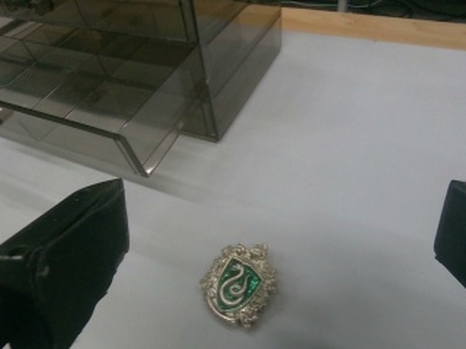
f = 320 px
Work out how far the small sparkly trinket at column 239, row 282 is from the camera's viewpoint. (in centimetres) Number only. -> 14.7
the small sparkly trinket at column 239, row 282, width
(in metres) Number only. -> 0.030
